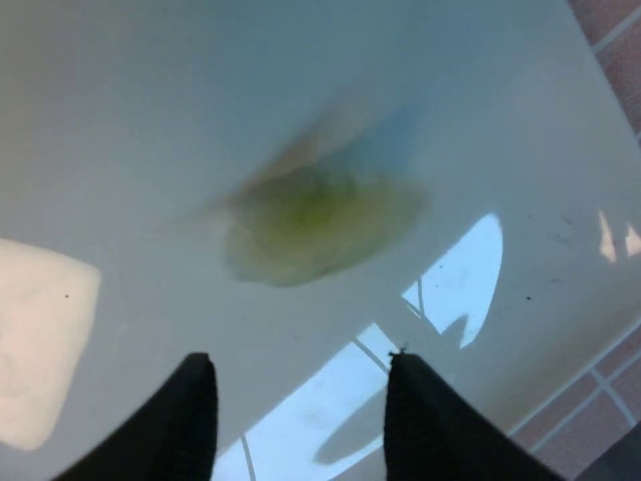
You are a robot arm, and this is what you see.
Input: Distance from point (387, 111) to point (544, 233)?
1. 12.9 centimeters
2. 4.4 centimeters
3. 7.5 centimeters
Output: 3.
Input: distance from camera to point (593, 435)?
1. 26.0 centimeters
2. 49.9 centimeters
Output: 1.
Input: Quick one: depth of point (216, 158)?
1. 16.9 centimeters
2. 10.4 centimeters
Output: 1.
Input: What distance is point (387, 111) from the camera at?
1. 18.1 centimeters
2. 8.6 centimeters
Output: 1.
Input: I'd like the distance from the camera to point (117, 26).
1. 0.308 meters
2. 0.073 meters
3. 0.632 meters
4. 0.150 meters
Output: 4.
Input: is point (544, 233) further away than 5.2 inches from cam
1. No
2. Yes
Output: 2.
